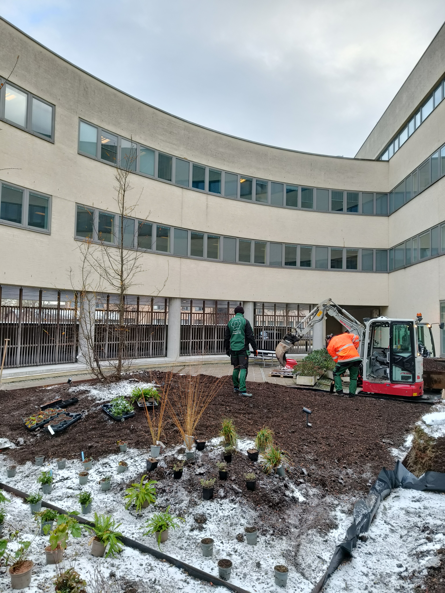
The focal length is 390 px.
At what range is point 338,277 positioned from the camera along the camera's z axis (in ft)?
66.7

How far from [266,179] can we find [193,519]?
17.8 metres

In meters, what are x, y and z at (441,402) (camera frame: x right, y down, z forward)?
(5.35, 2.58, 9.41)

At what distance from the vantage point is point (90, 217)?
14.0 meters

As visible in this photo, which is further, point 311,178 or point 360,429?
point 311,178

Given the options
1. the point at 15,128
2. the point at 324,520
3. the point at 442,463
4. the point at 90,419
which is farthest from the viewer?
the point at 15,128

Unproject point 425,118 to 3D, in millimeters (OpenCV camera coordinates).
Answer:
(8731, -7664, 16578)

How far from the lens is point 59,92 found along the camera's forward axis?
12984 mm

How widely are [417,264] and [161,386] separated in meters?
14.1

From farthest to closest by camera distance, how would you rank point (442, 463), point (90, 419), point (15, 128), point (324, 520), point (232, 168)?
point (232, 168)
point (15, 128)
point (90, 419)
point (442, 463)
point (324, 520)

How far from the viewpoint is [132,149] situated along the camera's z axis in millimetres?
15508

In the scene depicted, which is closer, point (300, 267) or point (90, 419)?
point (90, 419)

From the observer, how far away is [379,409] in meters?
8.64

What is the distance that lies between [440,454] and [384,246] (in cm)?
1751

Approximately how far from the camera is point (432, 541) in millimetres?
3424

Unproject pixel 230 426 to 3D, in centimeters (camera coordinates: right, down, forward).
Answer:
(12, 177, 527)

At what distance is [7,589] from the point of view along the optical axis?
288 cm

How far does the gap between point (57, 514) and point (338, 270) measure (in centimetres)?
1870

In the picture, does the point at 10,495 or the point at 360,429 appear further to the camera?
the point at 360,429

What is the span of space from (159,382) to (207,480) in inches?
175

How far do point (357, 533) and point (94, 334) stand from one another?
40.8 feet

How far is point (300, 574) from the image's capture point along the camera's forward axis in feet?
10.4

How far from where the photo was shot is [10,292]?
40.1 feet
